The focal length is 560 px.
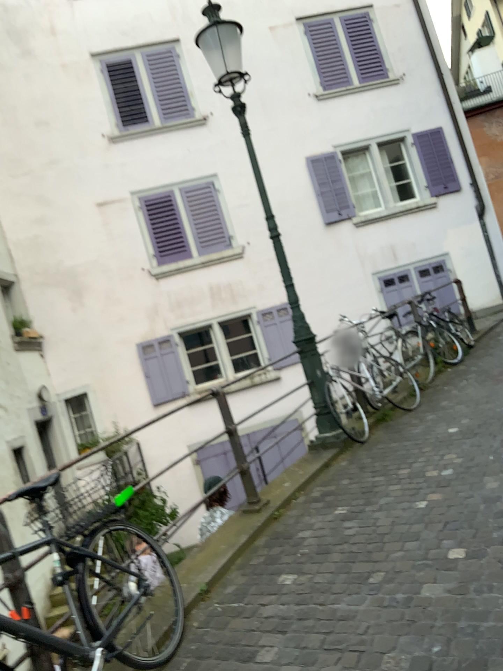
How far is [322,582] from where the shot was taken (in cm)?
289

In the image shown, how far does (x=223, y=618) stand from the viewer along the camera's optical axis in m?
2.84

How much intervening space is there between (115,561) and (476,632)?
1616mm

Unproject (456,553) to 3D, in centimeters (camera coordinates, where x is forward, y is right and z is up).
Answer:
(280, 101, -109)

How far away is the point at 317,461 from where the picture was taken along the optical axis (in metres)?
4.95

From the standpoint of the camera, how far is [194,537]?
3916mm

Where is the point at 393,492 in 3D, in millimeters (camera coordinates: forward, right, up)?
(3768, 942, -1067)

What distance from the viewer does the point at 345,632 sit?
244 centimetres

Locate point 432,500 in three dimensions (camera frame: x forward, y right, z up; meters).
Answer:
(3.46, 1.11, -1.03)

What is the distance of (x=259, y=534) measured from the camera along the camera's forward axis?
12.2 feet

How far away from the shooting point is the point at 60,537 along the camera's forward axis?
248cm

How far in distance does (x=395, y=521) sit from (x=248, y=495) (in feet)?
4.18

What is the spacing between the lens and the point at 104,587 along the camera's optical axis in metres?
2.57

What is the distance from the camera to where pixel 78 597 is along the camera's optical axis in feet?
7.75
